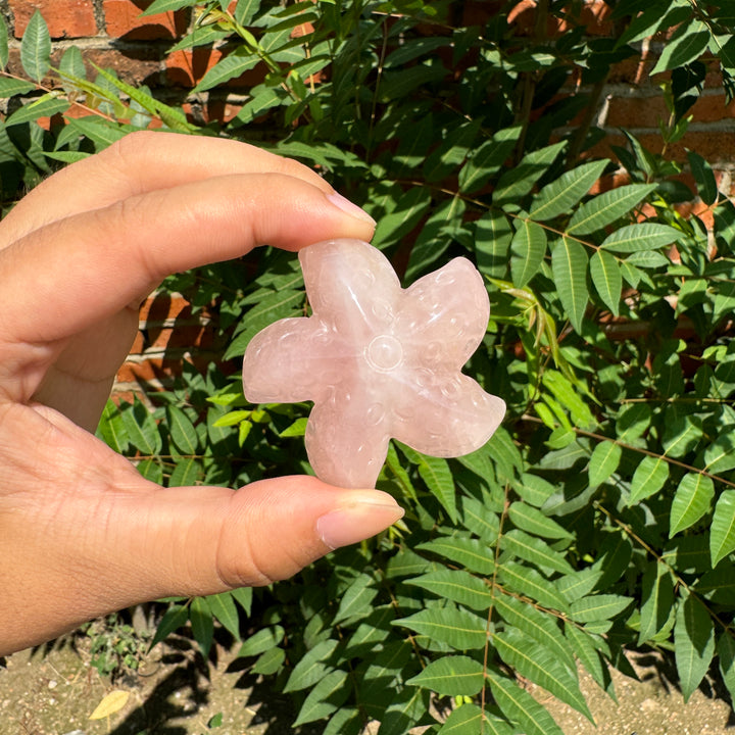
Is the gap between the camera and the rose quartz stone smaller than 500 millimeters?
Yes.

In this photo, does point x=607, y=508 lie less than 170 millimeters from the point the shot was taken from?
No.

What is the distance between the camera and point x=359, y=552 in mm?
Around 293 millimeters.

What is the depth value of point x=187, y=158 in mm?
Around 227 millimeters.

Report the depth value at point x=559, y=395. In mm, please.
Around 270 millimeters.

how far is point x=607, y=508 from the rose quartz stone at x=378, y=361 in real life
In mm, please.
Around 115 millimeters.

